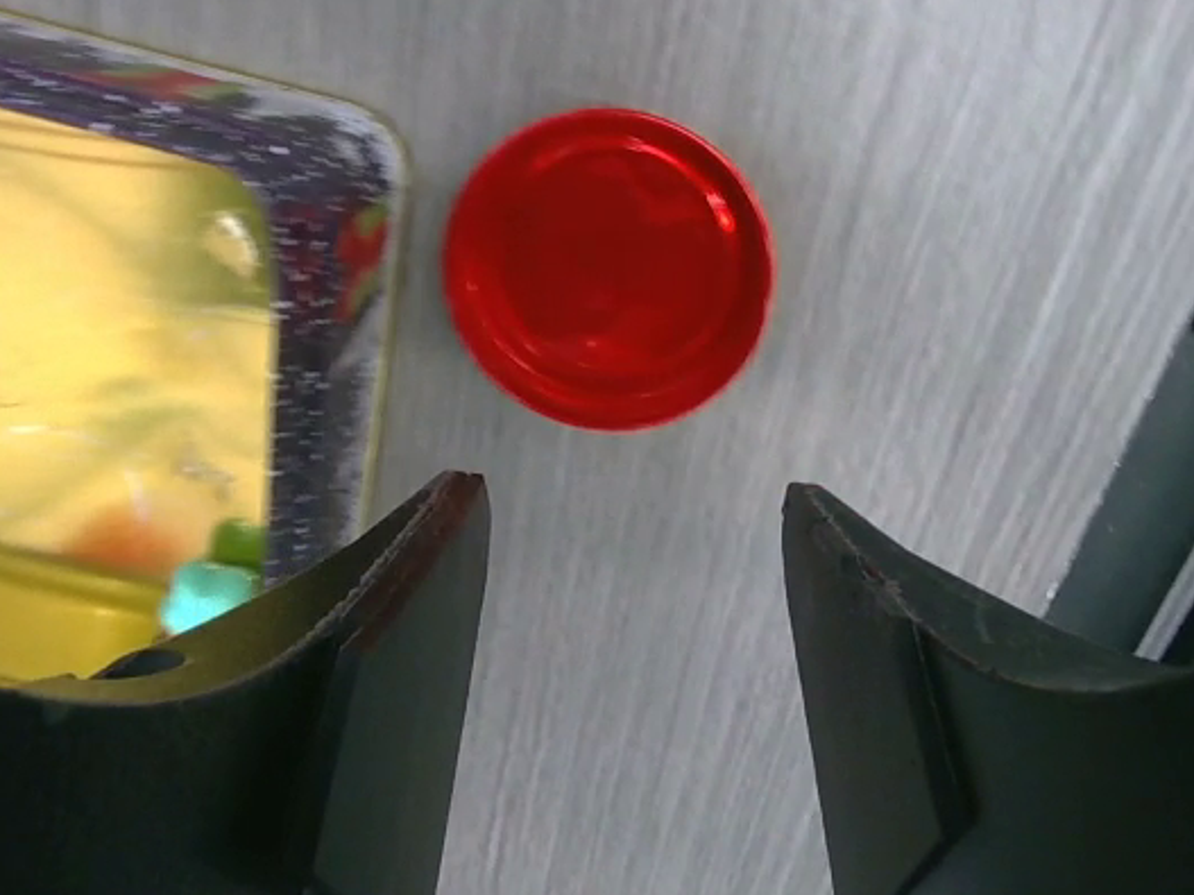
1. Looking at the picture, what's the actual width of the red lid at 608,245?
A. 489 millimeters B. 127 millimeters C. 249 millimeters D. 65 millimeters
D
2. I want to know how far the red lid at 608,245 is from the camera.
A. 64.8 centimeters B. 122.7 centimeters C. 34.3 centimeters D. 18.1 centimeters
D
